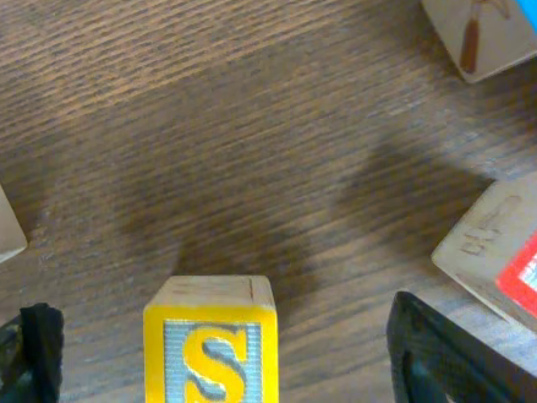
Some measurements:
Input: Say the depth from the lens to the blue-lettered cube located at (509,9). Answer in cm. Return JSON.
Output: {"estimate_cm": 8.9}
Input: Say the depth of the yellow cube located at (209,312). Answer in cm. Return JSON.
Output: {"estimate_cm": 9.2}
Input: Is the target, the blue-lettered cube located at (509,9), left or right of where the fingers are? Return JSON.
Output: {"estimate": "right"}
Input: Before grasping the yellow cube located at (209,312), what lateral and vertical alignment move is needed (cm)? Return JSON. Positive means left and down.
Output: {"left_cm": 0.0, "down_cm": -0.5}
